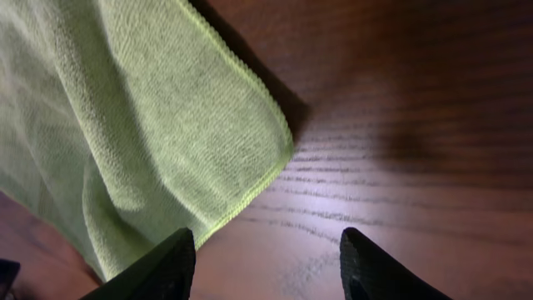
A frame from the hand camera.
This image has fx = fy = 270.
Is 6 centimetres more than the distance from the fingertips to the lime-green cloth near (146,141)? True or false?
false
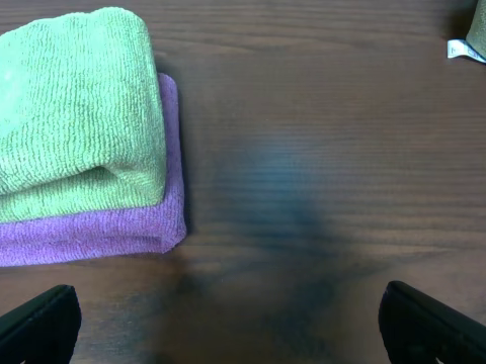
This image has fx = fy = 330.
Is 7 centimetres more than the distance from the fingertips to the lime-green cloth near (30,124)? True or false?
false
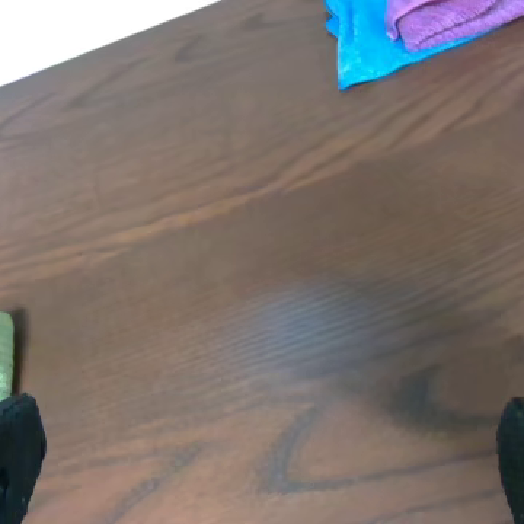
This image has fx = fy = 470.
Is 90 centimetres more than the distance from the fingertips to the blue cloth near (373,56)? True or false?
true
